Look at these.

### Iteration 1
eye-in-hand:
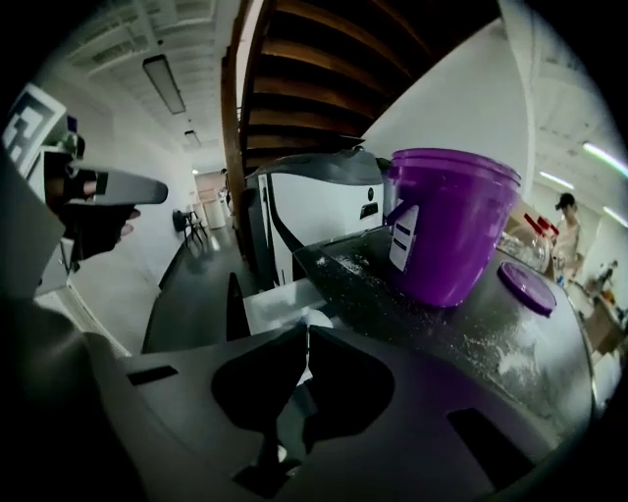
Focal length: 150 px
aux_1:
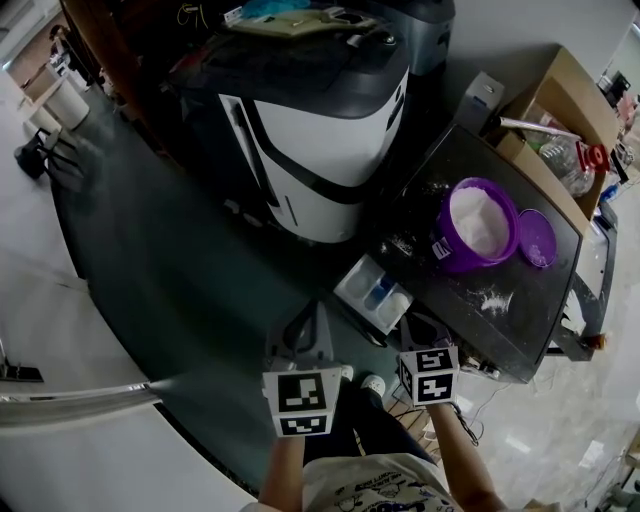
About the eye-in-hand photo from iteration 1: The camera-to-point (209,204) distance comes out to 305.2 centimetres.

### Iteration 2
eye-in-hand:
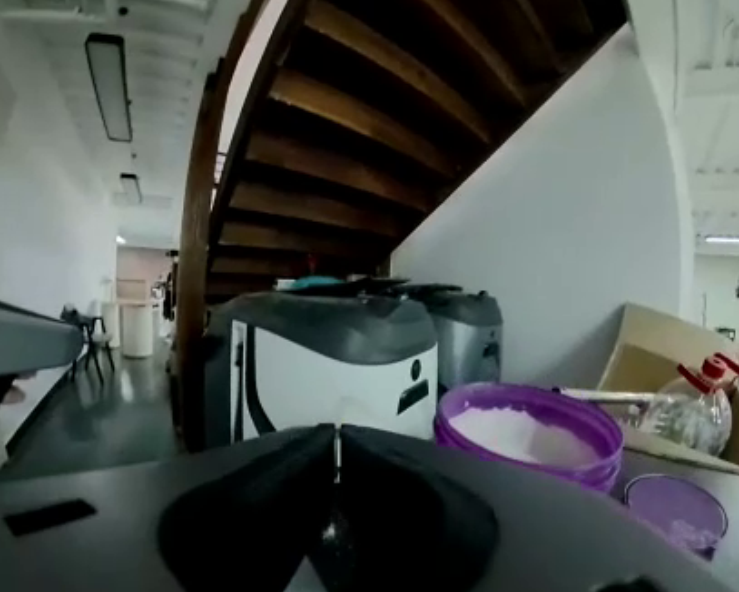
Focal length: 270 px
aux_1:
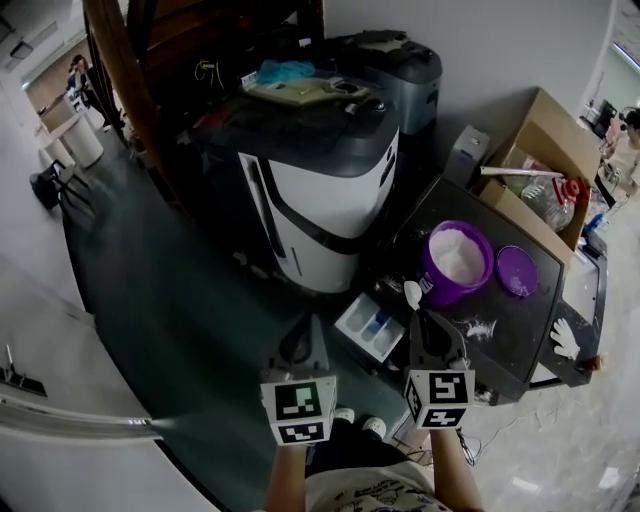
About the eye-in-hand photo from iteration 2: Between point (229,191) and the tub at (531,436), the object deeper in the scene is point (229,191).
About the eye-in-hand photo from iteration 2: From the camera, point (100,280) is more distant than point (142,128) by 94.8 centimetres.
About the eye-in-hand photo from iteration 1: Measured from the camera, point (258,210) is 67.2 centimetres away.
